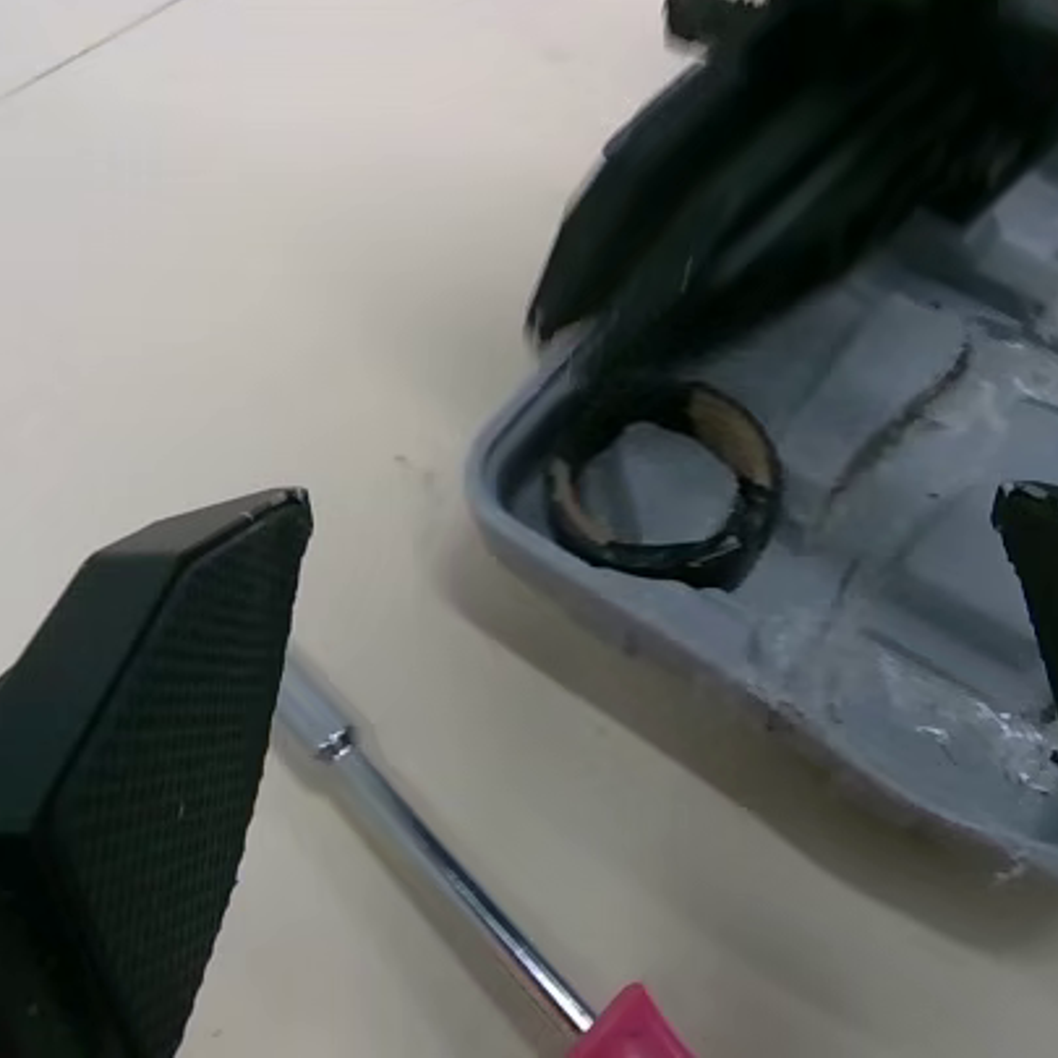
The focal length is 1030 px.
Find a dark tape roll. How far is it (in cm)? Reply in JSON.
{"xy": [693, 411], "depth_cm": 19.0}
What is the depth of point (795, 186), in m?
0.149
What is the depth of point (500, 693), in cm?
18.4
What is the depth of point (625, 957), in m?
0.156
